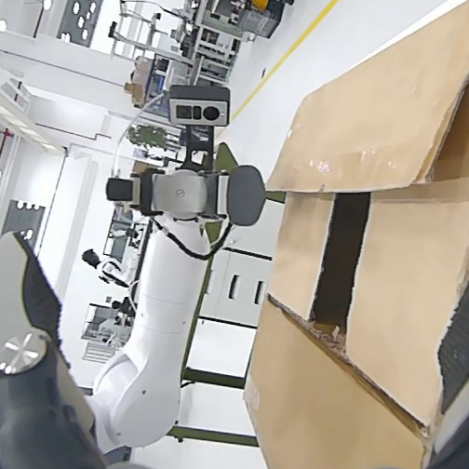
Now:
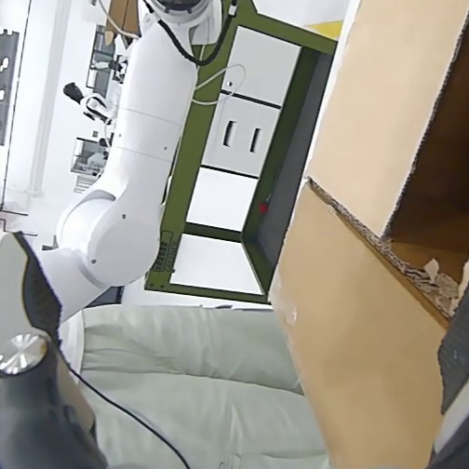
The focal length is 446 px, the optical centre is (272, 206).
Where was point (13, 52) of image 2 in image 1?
[38, 224]
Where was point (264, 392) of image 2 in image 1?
out of view
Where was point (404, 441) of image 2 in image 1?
[316, 453]
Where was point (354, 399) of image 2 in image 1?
[290, 440]
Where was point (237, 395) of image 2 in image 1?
out of view
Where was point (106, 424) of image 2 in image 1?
out of view
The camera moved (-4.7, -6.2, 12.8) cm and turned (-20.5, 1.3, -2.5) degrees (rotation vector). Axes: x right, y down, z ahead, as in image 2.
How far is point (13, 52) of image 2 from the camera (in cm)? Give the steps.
In image 1: (38, 224)
Lens distortion: small
With the camera's turn undone = (38, 224) rotated by (20.5, -1.3, 2.5) degrees = (14, 47)
Parallax in y = 47 - 52 = -5 px, too small to triangulate
Depth: about 629.0 cm
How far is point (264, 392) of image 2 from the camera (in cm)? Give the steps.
In image 1: out of view, so can't triangulate
Depth: about 81.2 cm
